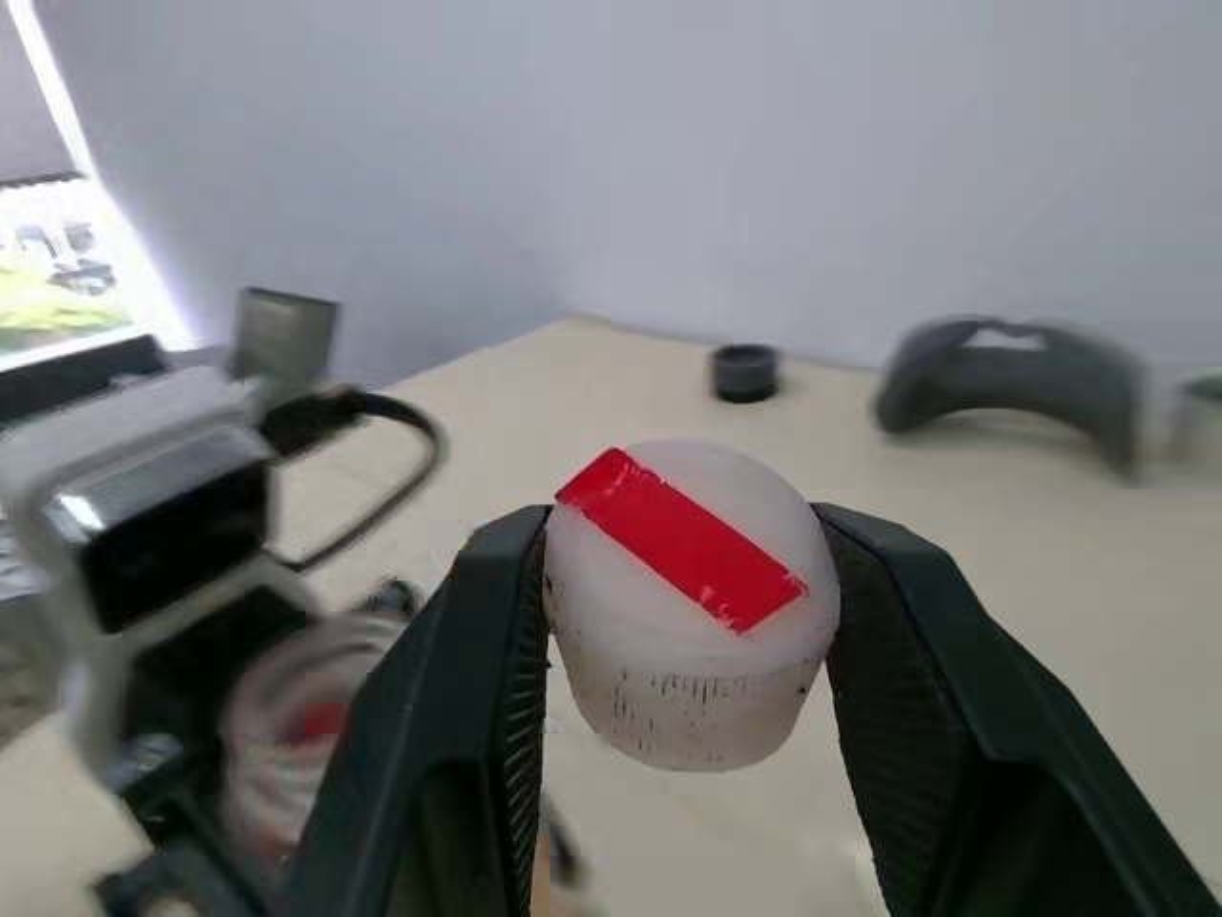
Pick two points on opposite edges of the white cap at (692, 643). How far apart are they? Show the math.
Real span ≈ 3.9 cm
Edge pixels: (692, 442), (692, 770)
Apparent span = 770 − 442 = 328 px
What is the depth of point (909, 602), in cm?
7.0
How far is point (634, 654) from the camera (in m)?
0.08
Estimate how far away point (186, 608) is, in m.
0.18
